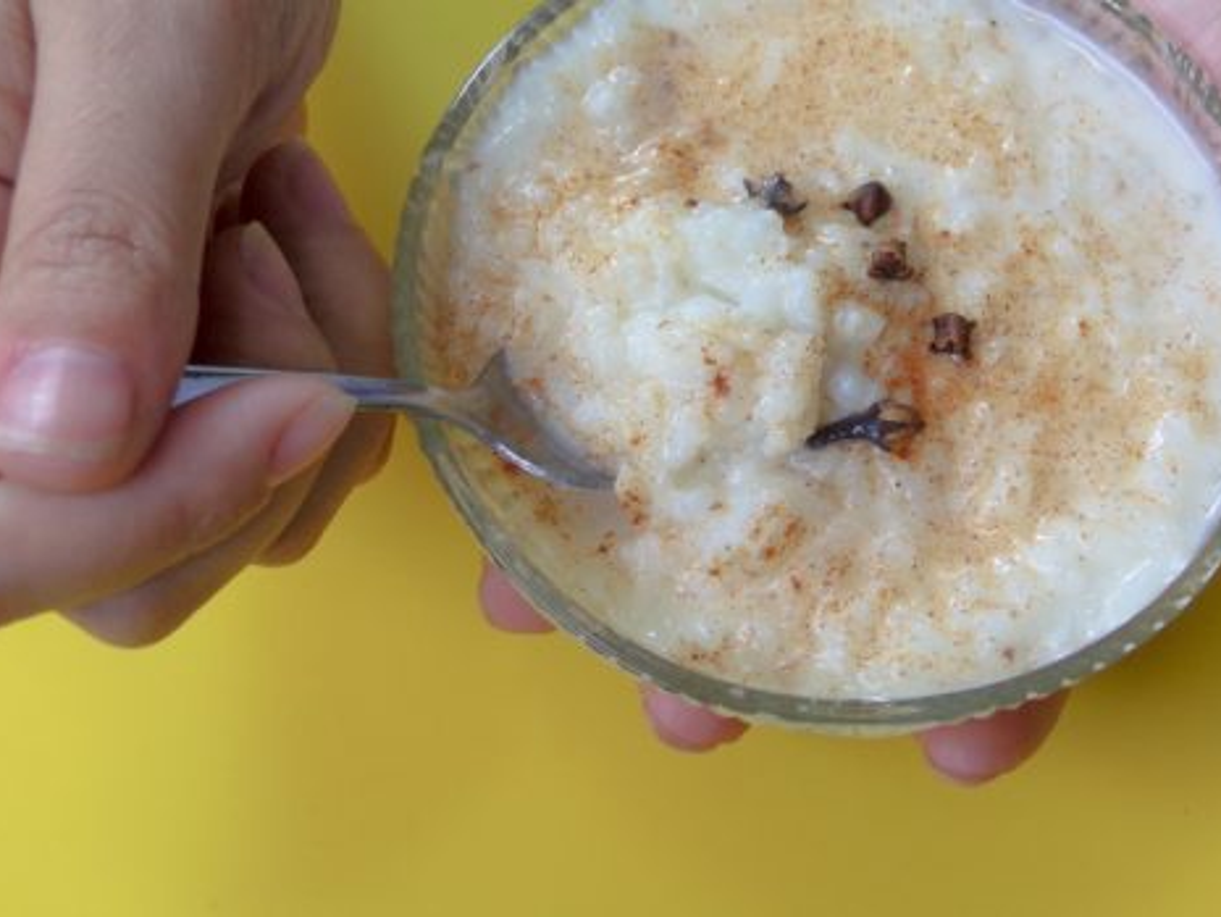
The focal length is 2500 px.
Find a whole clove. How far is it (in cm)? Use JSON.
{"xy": [873, 426], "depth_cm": 29.9}
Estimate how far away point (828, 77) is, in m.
0.323
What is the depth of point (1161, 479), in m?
0.299
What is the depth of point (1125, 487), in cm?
29.9
